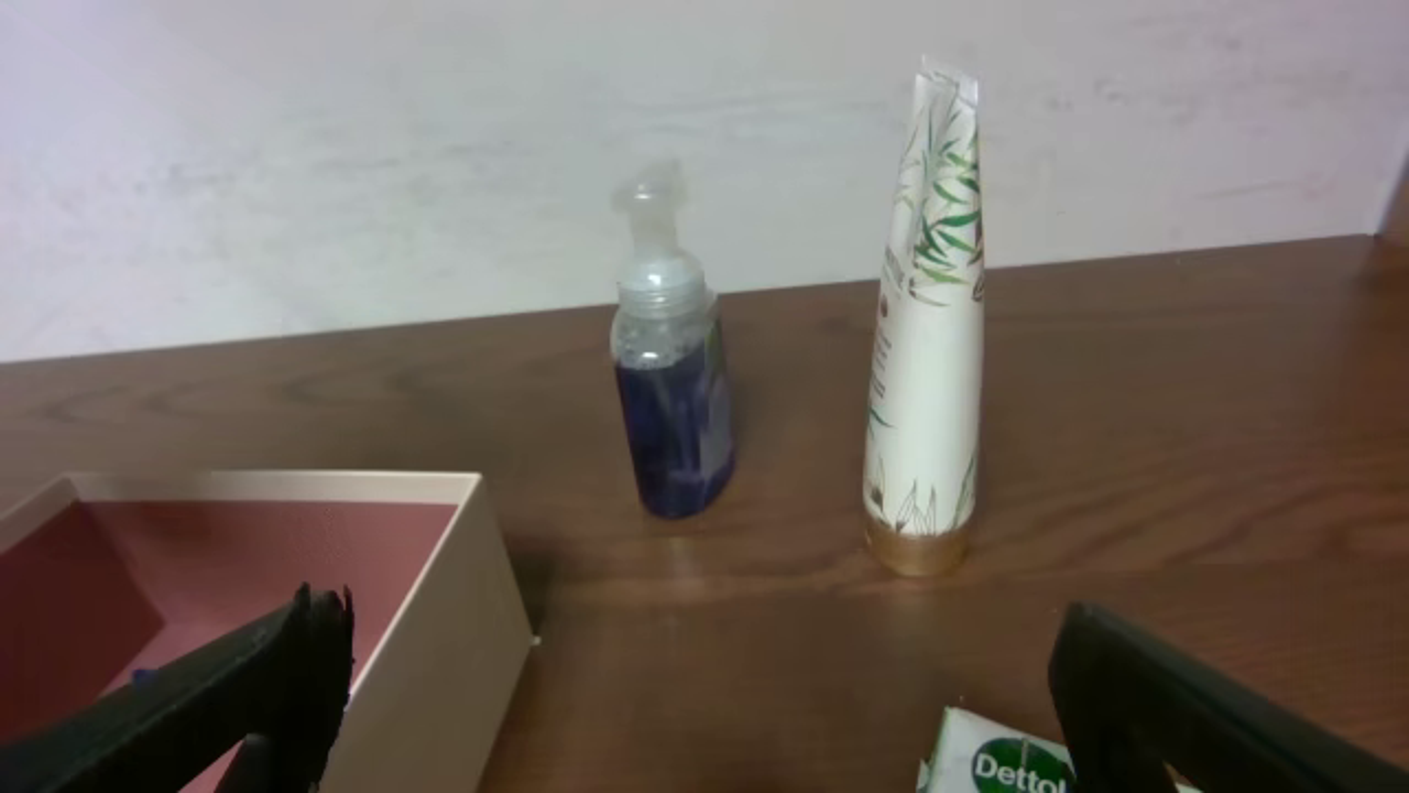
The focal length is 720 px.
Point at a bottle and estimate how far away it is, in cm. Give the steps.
Position in the image: (668, 342)
Opposite edges: (611, 347), (720, 333)
Size in pixels = √((720 − 611)² + (347 − 333)²) = 110 px
Physical size ≈ 5.4 cm
Distance = focal length × physical size ÷ size in pixels = 720 × 5.4 ÷ 110 = 35.3 cm
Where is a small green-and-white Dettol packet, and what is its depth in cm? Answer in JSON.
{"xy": [991, 758], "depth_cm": 21.6}
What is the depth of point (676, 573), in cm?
33.9
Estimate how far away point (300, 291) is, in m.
0.595
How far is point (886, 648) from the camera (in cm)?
29.0
